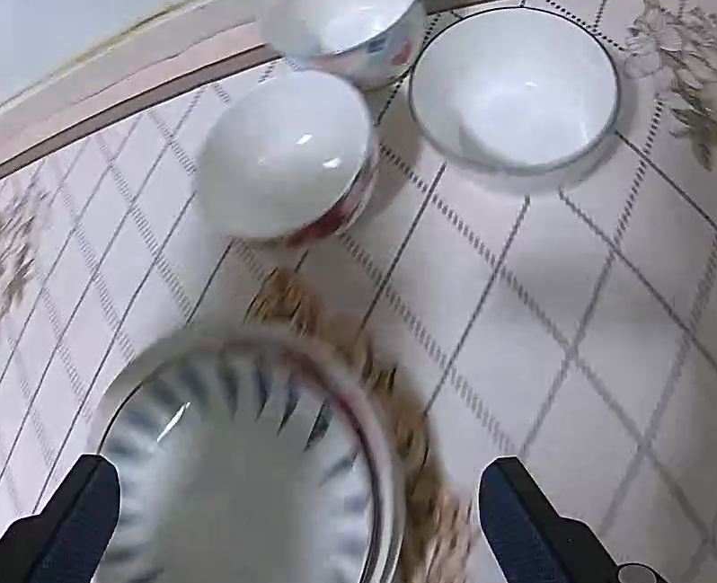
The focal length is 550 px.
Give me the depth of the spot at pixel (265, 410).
29.8 centimeters.

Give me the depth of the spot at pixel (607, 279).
28.4 centimeters.

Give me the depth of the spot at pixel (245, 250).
37.1 centimeters.

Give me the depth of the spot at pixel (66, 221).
45.4 centimeters.

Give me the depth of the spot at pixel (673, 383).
25.5 centimeters.

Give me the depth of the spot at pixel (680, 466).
24.1 centimeters.

